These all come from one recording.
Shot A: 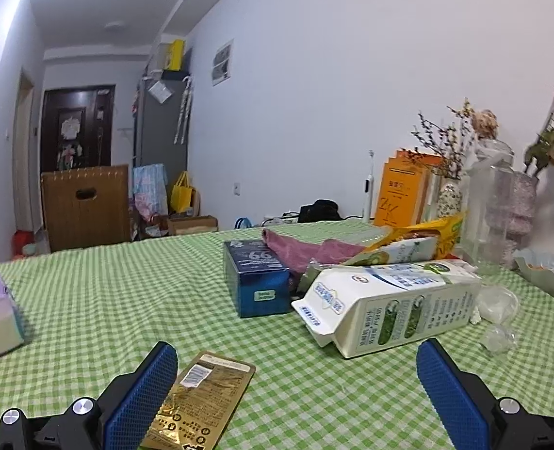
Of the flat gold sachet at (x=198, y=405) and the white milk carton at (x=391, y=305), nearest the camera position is the flat gold sachet.
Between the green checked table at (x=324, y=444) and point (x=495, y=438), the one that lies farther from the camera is the green checked table at (x=324, y=444).
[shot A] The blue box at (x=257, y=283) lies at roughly 339 millimetres from the camera.
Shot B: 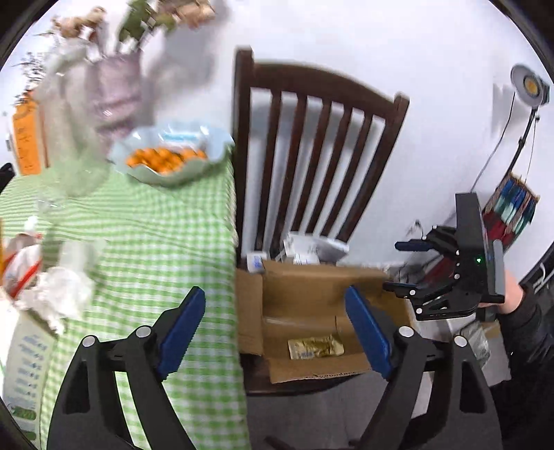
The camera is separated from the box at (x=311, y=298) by 454 millimetres.
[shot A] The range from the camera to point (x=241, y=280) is 332 millimetres.
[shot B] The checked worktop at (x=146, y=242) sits 233 millimetres from the camera.
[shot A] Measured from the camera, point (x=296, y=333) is 318 millimetres away.
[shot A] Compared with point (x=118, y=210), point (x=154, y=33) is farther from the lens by 2126 millimetres.
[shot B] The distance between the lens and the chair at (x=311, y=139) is 446 millimetres.
